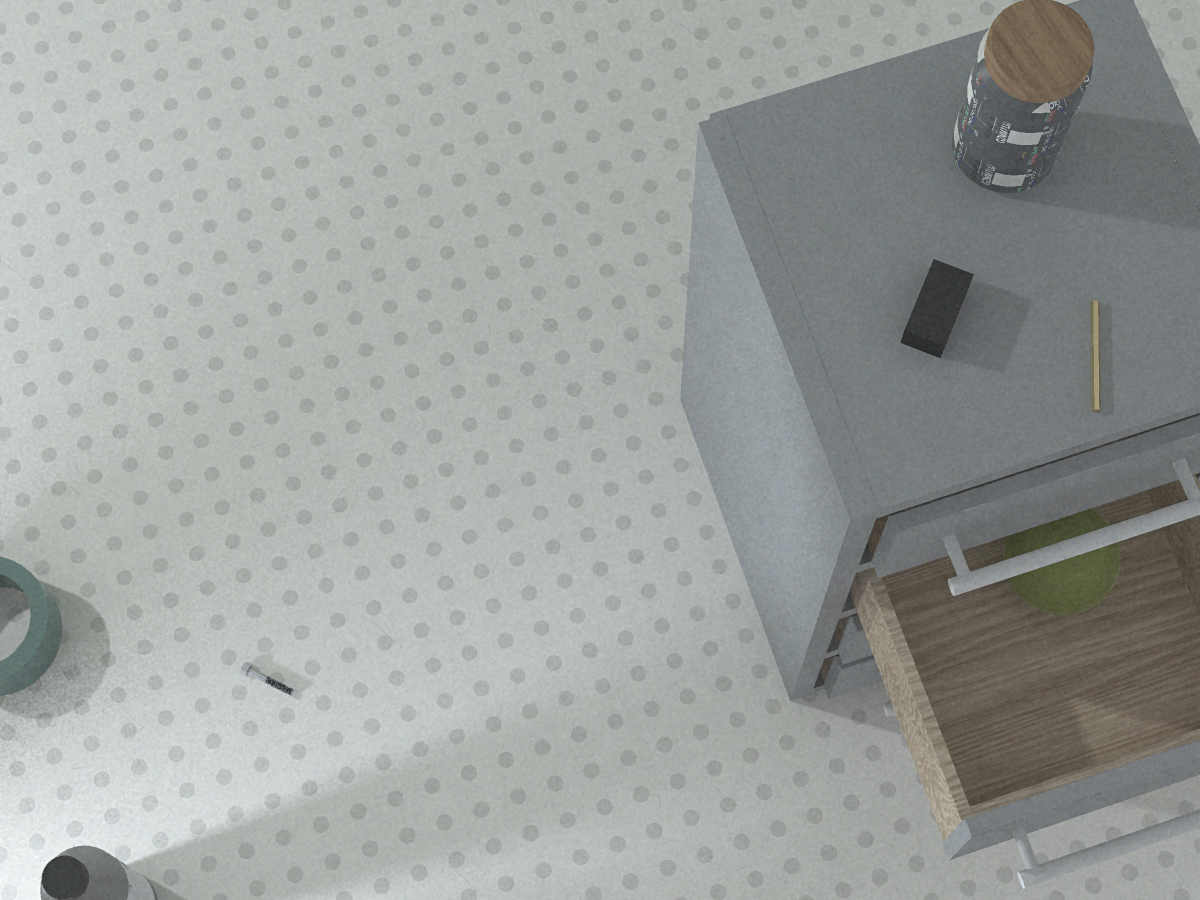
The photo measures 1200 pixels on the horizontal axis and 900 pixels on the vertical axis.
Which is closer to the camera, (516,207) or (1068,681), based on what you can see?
(1068,681)

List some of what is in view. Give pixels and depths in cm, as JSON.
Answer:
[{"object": "bottle", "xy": [92, 877], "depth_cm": 157.7}, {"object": "jar", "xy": [1023, 95], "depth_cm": 123.4}]

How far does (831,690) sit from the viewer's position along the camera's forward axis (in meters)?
1.724

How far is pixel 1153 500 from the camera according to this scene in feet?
5.039

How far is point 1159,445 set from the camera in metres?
1.322

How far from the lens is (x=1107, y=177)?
4.443 ft

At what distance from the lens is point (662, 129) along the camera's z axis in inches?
75.81

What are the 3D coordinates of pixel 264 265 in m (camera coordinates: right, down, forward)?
(-0.282, -0.155, 1.891)

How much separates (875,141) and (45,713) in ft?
2.722

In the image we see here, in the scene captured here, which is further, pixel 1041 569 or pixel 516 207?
pixel 516 207

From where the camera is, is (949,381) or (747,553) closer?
(949,381)

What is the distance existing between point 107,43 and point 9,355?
29.5cm

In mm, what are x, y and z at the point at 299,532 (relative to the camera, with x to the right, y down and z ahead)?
(-242, 67, 1818)

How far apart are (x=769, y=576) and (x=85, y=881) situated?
1.754ft

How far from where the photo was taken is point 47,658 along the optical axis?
1.773m

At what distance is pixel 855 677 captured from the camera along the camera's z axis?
5.579 feet

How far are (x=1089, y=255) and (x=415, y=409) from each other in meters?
0.681

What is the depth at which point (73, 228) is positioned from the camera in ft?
6.245
